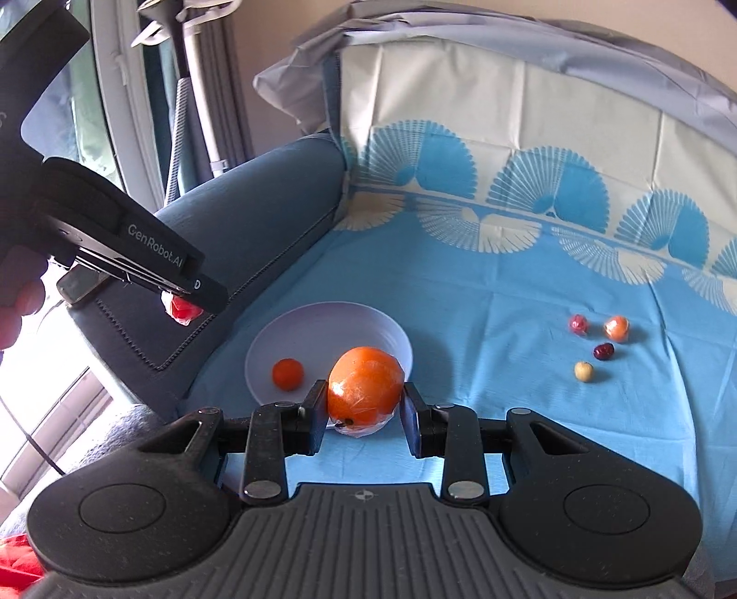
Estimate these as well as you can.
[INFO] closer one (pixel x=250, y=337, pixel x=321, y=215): Pixel x=250, y=337
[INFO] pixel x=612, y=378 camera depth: 14.3 inches
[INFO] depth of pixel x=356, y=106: 27.0 inches
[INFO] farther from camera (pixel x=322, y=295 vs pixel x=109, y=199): Pixel x=322, y=295
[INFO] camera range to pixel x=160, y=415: 12.7 inches
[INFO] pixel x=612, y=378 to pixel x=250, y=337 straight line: 19.4 inches
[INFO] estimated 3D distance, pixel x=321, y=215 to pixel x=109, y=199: 24.0 inches
